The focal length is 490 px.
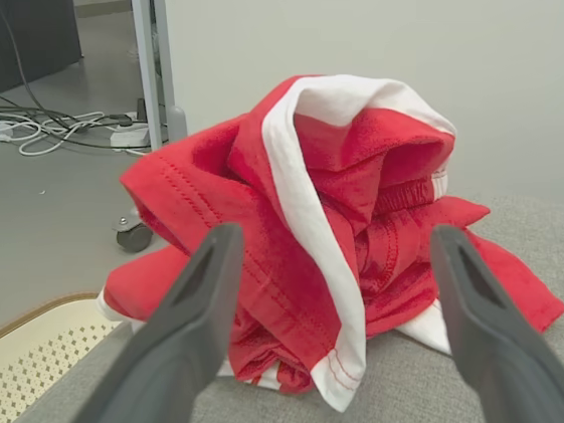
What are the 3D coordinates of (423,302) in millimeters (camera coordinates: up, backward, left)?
(-53, -275, -81)

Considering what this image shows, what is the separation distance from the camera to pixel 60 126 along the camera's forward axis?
1.586 metres

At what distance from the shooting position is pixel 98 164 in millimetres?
1403

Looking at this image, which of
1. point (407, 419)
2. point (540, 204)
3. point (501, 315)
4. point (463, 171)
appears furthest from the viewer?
point (463, 171)

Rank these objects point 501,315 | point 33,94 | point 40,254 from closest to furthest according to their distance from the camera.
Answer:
point 501,315
point 40,254
point 33,94

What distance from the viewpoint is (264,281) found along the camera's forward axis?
0.714ft

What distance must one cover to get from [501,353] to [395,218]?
213 mm

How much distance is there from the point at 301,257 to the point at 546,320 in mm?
152

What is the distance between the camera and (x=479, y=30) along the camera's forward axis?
664 mm

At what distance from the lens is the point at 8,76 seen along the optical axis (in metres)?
1.889

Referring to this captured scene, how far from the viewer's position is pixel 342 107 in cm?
20.9

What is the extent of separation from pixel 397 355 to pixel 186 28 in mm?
823

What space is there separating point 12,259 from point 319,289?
985 mm

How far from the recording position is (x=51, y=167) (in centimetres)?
138.9

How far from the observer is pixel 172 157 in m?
0.199

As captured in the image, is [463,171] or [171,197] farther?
[463,171]

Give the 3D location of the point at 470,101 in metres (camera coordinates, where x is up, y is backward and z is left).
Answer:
(0.166, -0.714, -0.285)

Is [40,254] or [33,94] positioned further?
[33,94]

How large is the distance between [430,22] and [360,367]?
2.047ft

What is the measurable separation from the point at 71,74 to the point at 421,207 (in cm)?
207.9

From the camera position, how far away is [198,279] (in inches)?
3.58

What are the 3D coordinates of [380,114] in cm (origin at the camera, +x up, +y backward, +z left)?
(4.6, -22.7, -4.6)
